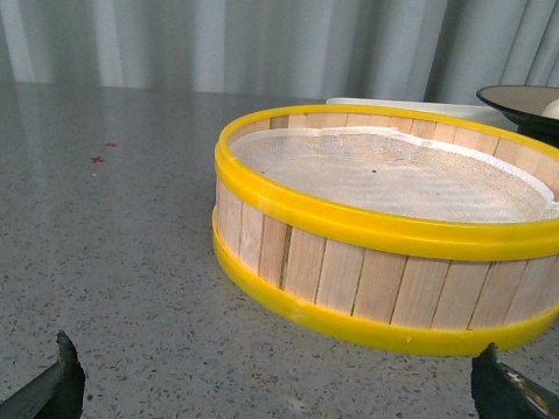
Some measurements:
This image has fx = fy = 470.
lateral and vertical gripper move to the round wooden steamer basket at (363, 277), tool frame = Right by 5.0 cm, down by 3.6 cm
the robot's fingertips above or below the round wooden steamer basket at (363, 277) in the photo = Below
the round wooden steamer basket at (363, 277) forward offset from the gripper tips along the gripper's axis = 10.1 cm
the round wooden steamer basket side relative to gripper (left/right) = Right
